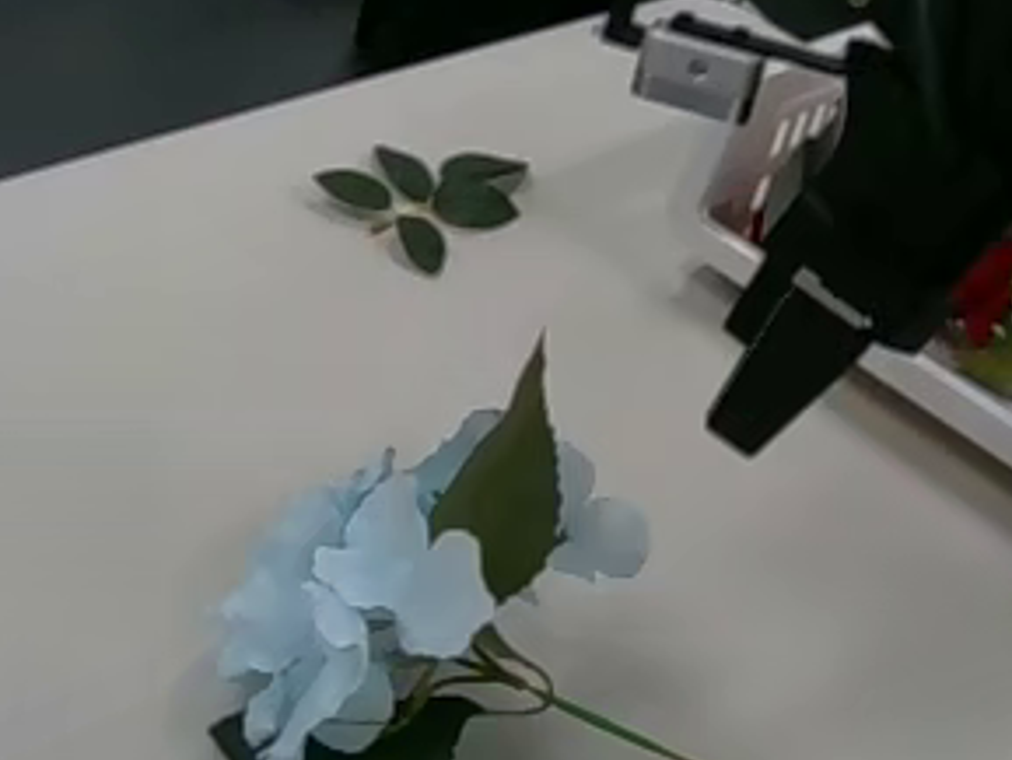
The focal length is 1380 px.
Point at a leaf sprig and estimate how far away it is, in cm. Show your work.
Position in the image: (411, 204)
Endpoints: (339, 208), (514, 216)
Apparent span = √((514 − 339)² + (216 − 208)²) = 175 px
True span ≈ 10.5 cm
Depth = focal length × true span ÷ apparent span = 1380 × 10.5 ÷ 175 = 82.8 cm
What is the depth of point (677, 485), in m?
0.667
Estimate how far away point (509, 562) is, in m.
0.465
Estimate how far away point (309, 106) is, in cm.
84.5
